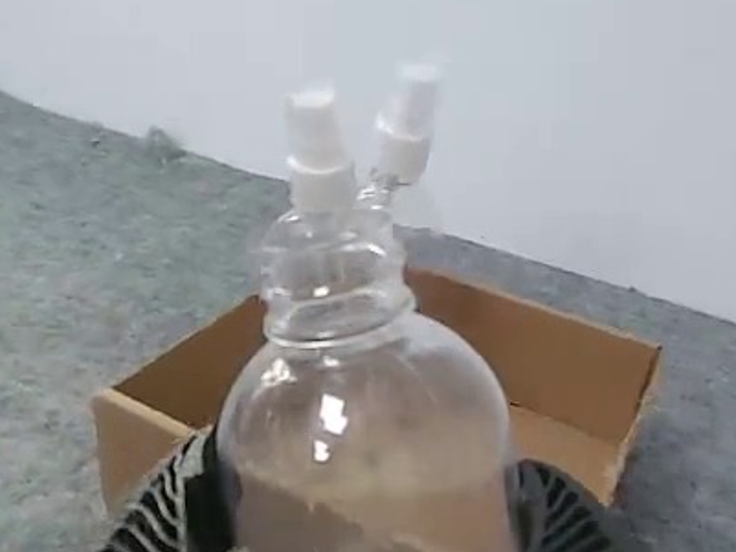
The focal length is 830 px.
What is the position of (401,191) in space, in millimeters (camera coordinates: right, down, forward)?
(13, -33, 324)

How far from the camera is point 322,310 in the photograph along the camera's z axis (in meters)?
0.118

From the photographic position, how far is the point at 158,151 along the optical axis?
0.610 m

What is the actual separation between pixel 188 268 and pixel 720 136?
0.981ft

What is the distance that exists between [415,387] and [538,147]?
0.396 metres

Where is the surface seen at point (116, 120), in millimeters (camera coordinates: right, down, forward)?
(-192, -119, 649)

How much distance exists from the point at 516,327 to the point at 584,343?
3.0 cm

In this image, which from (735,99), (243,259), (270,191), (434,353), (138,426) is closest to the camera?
(434,353)

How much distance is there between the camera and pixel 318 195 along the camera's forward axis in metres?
0.284

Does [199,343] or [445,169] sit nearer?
[199,343]

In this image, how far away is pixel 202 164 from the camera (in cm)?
60.8

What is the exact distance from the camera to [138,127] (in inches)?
25.26

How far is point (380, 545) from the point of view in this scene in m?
0.111

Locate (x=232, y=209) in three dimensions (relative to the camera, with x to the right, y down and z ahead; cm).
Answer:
(-8.8, -4.3, 54.2)

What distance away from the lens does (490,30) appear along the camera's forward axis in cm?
47.3

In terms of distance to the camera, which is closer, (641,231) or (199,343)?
(199,343)

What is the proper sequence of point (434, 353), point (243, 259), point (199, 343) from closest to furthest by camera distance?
1. point (434, 353)
2. point (199, 343)
3. point (243, 259)

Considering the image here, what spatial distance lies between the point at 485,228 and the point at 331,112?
0.889ft

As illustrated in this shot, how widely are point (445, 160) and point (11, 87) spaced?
384 mm

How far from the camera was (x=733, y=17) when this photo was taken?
0.408m

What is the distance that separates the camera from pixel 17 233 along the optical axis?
49.1 cm
